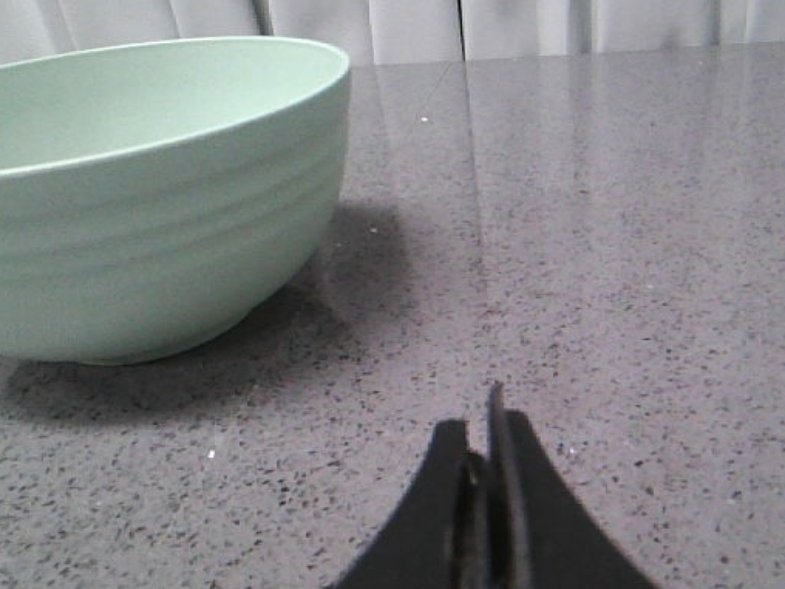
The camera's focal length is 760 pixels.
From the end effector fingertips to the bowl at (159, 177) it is 6.1in.
